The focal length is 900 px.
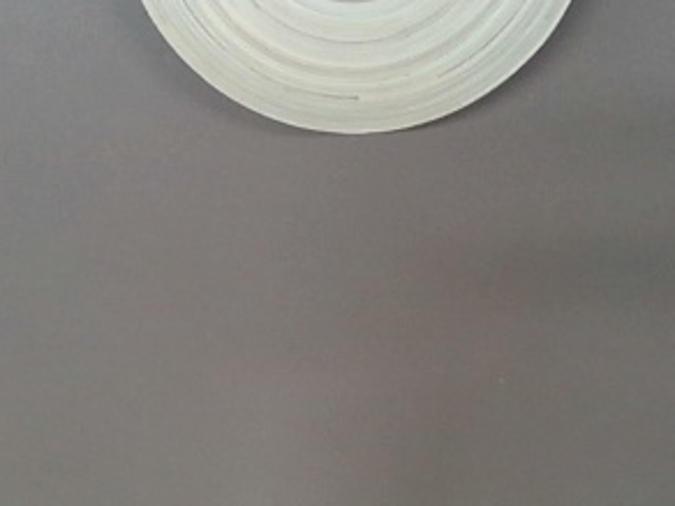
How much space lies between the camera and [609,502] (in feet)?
2.261

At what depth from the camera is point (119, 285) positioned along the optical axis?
0.662 meters

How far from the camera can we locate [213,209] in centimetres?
64.5

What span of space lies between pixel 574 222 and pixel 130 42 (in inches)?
13.21

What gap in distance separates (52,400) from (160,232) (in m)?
0.165

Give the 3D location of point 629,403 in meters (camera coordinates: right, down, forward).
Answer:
(0.213, 0.110, 0.667)

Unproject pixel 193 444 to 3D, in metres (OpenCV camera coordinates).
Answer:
(-0.113, 0.149, 0.694)

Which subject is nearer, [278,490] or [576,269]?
[576,269]

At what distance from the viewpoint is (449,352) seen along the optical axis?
2.178 feet

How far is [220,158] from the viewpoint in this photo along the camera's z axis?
25.05 inches

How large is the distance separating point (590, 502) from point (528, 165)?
0.866ft

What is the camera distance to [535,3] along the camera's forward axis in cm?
57.6

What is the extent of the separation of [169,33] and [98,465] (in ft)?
1.124

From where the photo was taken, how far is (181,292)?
2.171 feet

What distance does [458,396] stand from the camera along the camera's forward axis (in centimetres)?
67.2

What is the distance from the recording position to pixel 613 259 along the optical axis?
64.0 cm

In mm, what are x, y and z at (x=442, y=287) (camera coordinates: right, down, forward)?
(75, 25, 652)

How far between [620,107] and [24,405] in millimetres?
495

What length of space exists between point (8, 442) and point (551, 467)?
1.385 ft

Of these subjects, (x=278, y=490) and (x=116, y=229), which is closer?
(x=116, y=229)
